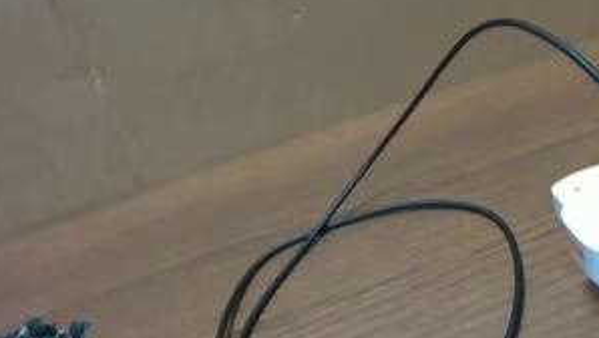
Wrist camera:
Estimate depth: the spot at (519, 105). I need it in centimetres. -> About 53.4 cm
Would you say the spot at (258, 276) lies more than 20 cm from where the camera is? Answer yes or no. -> Yes
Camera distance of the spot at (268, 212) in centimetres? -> About 53.6 cm
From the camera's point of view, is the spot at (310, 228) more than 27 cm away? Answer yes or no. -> Yes
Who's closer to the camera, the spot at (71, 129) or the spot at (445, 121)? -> The spot at (445, 121)
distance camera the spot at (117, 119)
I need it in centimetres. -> About 64.0 cm
